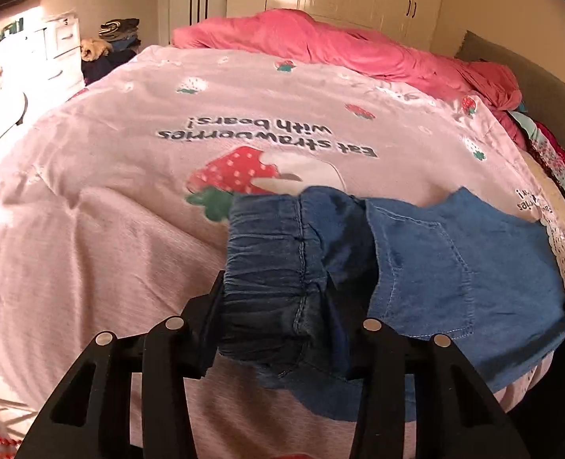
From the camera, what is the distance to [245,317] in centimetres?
9.7

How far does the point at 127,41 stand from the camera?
123.0 centimetres

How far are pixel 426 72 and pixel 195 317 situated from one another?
3.406 ft

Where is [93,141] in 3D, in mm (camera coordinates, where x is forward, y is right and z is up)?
(220, -233, 107)

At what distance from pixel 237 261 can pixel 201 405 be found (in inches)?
3.29

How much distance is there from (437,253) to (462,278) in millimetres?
32

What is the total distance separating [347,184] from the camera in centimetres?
24.0

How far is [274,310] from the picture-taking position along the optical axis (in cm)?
9.9

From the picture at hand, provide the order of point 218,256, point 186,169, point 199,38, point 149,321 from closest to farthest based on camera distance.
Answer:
point 149,321
point 218,256
point 186,169
point 199,38

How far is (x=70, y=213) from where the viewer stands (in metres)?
0.150

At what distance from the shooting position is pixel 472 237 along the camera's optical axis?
19.4 cm

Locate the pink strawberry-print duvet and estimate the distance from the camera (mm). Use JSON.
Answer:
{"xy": [113, 188], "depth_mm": 181}

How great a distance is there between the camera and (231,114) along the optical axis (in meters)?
0.294

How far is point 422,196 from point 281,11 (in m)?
0.730

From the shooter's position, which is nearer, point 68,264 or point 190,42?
point 68,264

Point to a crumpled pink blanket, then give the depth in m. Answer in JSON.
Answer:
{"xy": [331, 42], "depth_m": 0.614}

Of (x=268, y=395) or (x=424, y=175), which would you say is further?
(x=424, y=175)

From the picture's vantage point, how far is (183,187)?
198 millimetres

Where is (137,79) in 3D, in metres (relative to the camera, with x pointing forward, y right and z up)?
(0.371, -0.301, 0.313)
